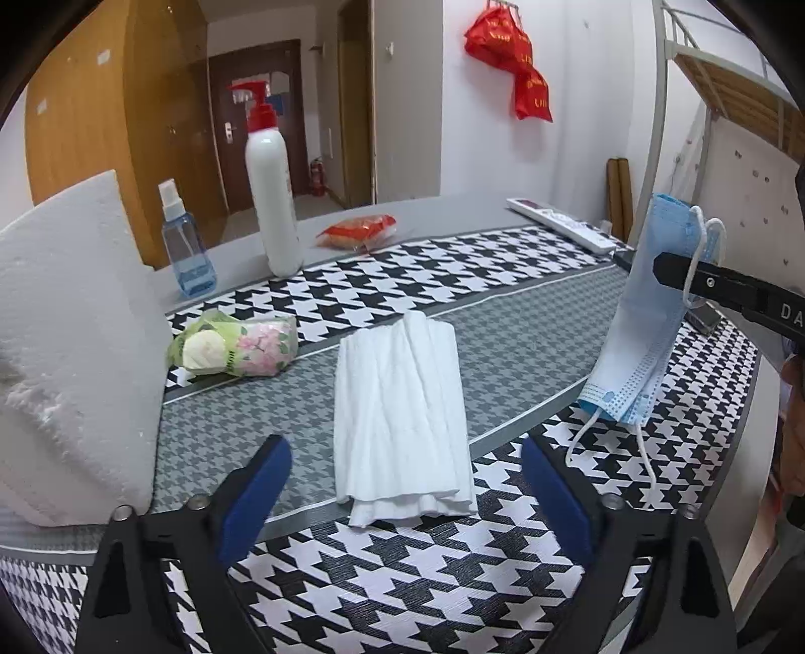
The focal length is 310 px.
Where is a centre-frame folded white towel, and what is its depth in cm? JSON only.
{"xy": [403, 413], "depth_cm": 14.5}
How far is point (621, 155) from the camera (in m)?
1.483
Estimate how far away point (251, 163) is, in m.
0.208
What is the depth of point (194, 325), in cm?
17.6
